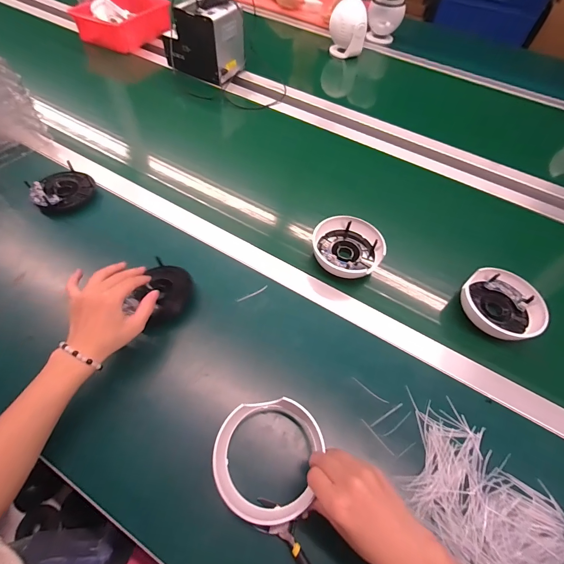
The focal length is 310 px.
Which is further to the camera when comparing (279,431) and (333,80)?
(333,80)

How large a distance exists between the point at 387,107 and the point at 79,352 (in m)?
1.350

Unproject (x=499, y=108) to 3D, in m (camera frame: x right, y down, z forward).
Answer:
(0.705, -0.563, 1.012)

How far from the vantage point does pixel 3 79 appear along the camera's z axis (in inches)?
22.62

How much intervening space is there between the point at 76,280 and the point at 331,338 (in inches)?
13.49

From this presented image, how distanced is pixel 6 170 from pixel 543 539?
3.302 ft

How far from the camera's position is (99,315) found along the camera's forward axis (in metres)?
0.346

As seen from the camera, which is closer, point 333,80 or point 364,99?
point 333,80

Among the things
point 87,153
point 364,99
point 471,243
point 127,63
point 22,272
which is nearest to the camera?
point 22,272

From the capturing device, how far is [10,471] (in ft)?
0.982

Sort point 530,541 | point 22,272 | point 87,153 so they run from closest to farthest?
point 530,541 < point 22,272 < point 87,153

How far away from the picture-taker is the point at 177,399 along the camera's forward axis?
0.407 metres

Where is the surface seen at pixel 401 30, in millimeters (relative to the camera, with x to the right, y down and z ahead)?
(819, -1718, 2128)

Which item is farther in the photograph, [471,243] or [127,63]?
[127,63]

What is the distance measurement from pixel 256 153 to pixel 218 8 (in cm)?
37.6

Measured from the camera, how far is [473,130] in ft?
3.572

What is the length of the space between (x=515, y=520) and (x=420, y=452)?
4.45 inches

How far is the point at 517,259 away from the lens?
31.47 inches

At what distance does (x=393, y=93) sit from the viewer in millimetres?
1205

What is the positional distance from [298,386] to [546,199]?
0.731m

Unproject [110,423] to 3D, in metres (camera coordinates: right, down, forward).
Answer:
(-0.207, 0.171, 0.375)

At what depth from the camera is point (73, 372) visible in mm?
331

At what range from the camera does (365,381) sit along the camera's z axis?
1.380ft
